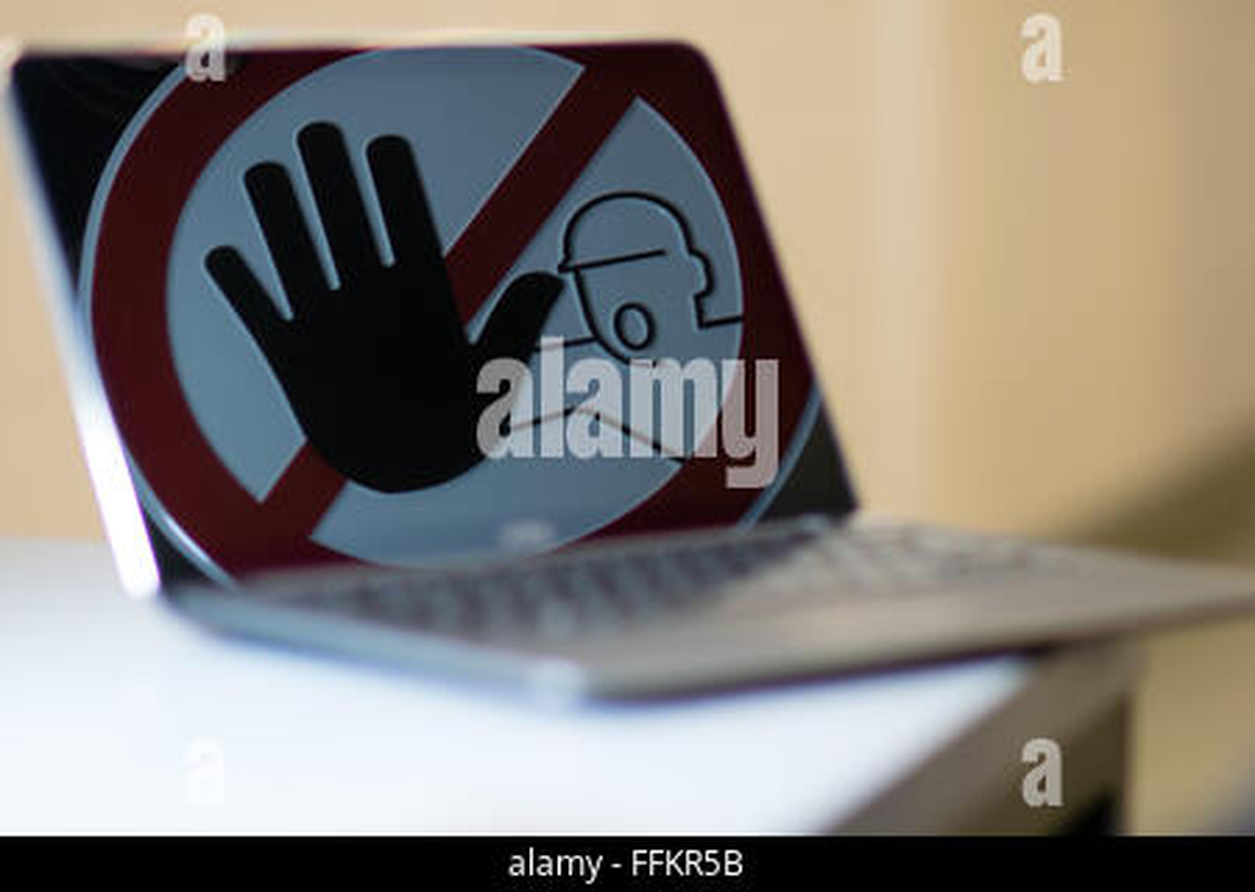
Tell me how far into the scene the laptop keyboard near (659, 581) sits, measured from the camera.
A. 79.2 cm
B. 158.6 cm
A.
